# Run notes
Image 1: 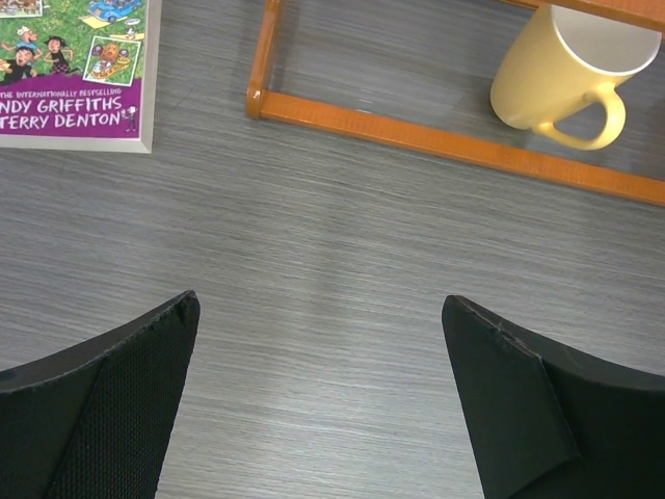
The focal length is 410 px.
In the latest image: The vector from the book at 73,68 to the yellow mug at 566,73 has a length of 36.2 centimeters.
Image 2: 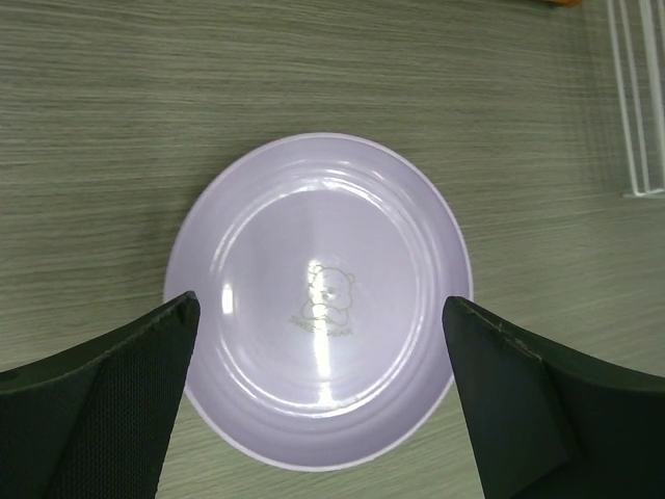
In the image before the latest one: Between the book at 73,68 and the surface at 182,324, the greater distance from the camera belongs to the book at 73,68.
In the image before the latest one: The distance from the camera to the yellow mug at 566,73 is 27.1 centimeters.
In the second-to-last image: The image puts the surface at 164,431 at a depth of 11.8 centimeters.
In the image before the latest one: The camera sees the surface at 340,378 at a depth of 32.6 centimeters.
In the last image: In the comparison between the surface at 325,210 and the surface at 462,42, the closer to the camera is the surface at 325,210.
